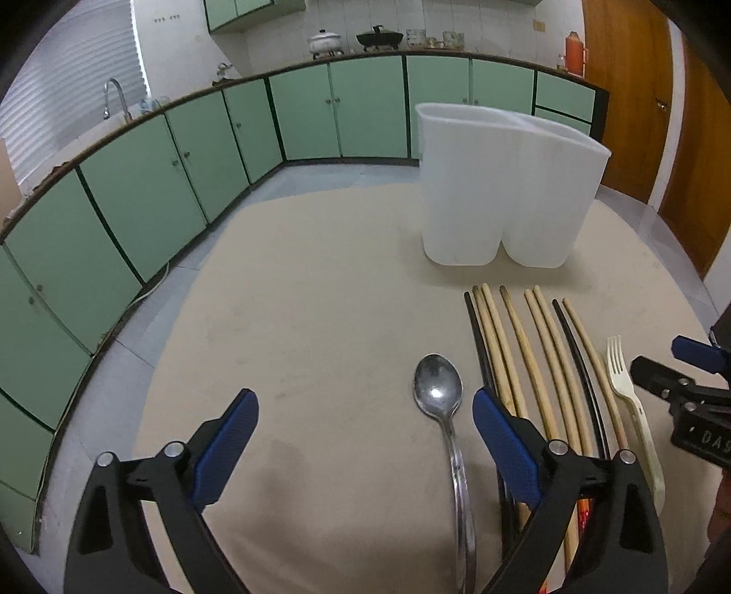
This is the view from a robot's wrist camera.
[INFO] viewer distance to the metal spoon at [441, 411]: 5.6 inches
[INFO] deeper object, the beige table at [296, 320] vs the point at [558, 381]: the beige table at [296, 320]
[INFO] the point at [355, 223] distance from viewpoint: 10.9 inches
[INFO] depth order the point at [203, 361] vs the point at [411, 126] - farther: the point at [411, 126]
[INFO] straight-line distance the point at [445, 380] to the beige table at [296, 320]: 4.4 inches
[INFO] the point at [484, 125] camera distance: 5.0 inches
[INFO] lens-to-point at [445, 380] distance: 5.9 inches
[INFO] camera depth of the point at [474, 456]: 5.0 inches
